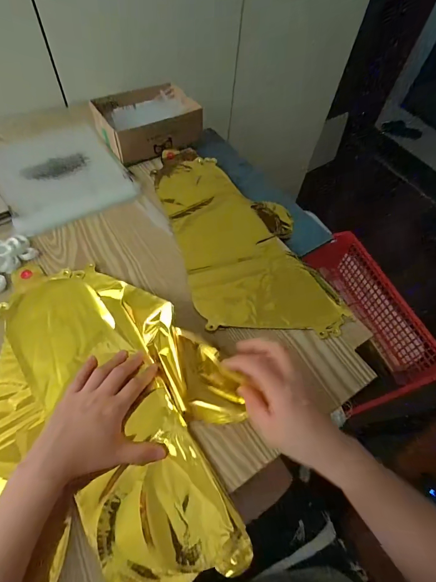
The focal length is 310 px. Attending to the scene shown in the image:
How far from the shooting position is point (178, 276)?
47.1cm

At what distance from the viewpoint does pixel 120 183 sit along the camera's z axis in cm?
57.2

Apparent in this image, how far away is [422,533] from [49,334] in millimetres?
453

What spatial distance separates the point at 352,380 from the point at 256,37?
0.667 meters

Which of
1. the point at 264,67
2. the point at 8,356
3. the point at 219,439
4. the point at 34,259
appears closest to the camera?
the point at 219,439

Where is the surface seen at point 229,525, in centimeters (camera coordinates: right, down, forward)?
(1.1, 23.6, 31.5)

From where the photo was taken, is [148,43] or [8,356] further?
[148,43]

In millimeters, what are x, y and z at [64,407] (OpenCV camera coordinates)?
(-166, 125, 338)

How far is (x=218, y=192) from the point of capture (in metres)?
0.567

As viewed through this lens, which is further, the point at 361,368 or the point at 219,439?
the point at 361,368

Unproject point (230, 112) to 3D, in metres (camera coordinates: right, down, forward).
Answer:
(0.029, -0.413, 0.725)

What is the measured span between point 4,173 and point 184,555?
0.630m

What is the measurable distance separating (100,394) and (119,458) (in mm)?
71

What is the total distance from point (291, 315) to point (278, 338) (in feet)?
0.134

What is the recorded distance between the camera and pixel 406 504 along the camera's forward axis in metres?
0.287

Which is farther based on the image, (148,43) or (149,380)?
(148,43)

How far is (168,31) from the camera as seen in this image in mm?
654

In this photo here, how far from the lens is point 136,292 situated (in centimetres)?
43.5

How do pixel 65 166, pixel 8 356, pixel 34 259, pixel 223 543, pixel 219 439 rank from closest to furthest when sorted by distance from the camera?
1. pixel 223 543
2. pixel 219 439
3. pixel 8 356
4. pixel 34 259
5. pixel 65 166

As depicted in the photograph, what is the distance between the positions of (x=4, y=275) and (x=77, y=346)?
0.547 ft

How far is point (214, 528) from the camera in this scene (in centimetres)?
31.3

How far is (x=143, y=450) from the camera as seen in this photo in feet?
1.092

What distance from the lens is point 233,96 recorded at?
70.4 cm
